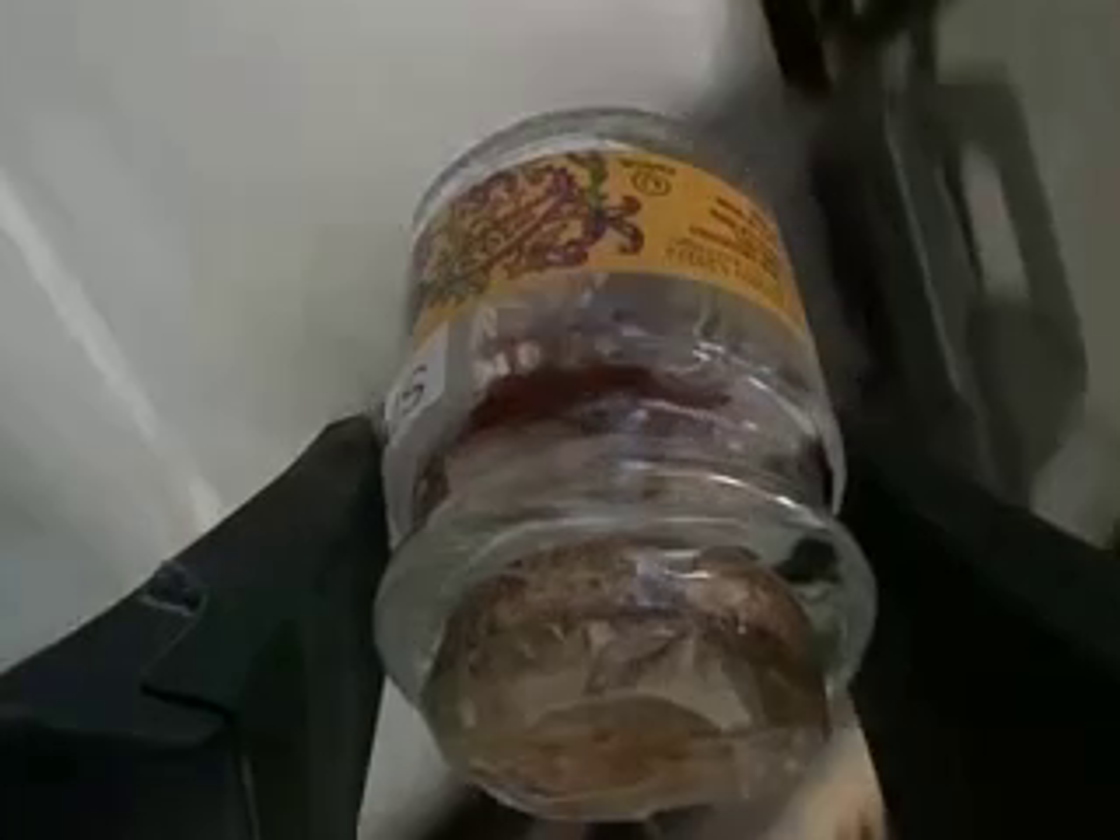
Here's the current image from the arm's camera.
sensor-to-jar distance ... 7cm.
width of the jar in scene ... 4cm.
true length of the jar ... 6cm.
